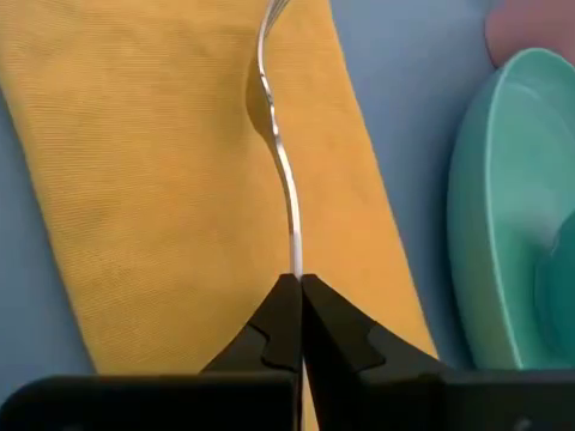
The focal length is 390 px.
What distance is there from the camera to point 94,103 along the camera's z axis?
0.100 metres

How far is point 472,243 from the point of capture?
17.6 cm

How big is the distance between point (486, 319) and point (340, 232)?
0.079 m

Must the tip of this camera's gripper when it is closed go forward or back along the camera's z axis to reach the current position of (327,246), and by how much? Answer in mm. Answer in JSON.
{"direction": "forward", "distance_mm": 34}

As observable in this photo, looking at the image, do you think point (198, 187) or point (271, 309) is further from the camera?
point (198, 187)

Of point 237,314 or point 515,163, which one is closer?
point 237,314

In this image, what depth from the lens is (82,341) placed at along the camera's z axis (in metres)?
0.092

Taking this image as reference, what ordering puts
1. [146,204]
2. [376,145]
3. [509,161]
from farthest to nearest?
[509,161] → [376,145] → [146,204]

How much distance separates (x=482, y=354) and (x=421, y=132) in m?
0.106

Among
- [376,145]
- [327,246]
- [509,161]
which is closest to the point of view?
[327,246]

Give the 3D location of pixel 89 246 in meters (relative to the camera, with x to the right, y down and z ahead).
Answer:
(-0.051, 0.008, 0.095)

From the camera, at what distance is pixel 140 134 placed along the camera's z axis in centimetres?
10.7

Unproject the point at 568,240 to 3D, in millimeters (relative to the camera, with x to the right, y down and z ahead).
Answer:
(148, 13, 216)

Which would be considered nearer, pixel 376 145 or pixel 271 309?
pixel 271 309

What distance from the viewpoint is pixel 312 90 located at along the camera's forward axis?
15.1cm

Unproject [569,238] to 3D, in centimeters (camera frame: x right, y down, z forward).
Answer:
(14.9, 1.2, 21.5)

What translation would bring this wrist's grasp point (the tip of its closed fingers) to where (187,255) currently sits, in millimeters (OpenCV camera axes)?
(-31, -9, 0)

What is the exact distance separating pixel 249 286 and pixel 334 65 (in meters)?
0.098

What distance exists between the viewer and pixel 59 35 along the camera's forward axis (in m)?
0.097

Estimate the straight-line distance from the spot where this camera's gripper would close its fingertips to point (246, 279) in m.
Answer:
0.019

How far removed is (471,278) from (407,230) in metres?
0.034

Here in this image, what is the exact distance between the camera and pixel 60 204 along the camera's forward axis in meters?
0.092

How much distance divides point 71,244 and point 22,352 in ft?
0.088

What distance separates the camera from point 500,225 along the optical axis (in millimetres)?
221

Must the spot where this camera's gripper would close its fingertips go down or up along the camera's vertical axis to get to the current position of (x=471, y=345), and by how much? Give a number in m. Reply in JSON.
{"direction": "down", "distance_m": 0.039}

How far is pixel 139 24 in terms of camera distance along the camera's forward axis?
112 millimetres
